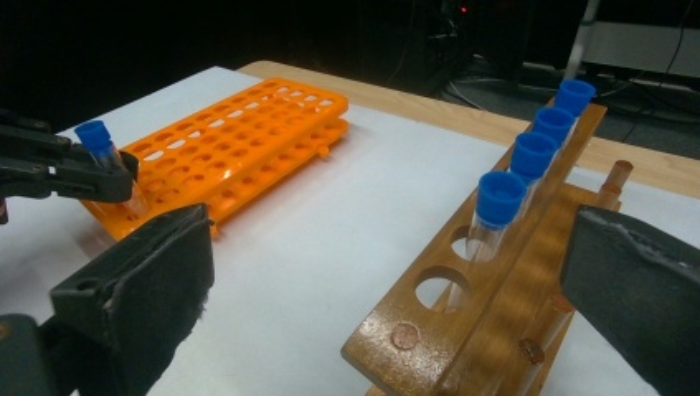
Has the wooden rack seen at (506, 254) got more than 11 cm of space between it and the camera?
Yes.

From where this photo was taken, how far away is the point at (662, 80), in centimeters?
It's roughly 163.8 cm from the lens.

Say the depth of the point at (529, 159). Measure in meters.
Roughly 0.146 m.

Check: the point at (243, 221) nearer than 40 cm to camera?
Yes.

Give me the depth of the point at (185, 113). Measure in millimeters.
490 mm.

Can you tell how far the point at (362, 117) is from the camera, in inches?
17.1 in from the camera.

